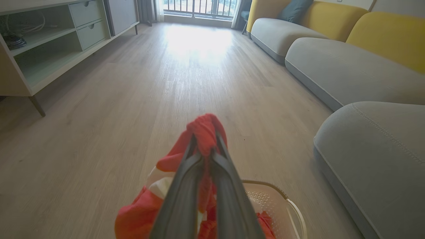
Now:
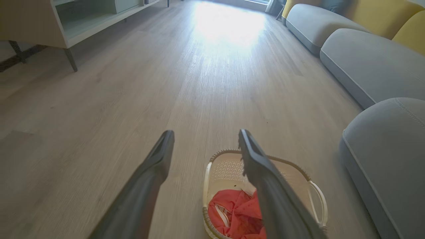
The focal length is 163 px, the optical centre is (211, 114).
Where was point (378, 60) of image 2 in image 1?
[335, 64]
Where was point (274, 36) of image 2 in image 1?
[242, 50]
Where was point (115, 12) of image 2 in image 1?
[80, 50]
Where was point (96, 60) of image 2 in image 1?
[64, 100]
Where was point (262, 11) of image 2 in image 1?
[228, 27]
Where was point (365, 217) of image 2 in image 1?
[347, 219]
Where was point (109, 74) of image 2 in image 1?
[79, 114]
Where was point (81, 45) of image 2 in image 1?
[47, 86]
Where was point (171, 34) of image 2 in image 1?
[142, 61]
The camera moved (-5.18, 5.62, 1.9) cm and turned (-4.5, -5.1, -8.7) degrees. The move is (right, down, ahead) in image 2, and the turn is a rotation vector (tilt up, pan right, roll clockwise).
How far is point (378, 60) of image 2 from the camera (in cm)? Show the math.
Same point in image 1: (335, 64)
Lens distortion: too large to triangulate
Depth ≈ 97.2 cm
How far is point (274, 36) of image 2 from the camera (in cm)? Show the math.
Same point in image 1: (242, 50)
Lens distortion: small
Corrected for the turn = (242, 50) rotated by (4.5, 5.1, 8.7) degrees = (270, 40)
Parallax in x = 270 - 274 = -4 px, too small to triangulate
Depth ≈ 203.1 cm
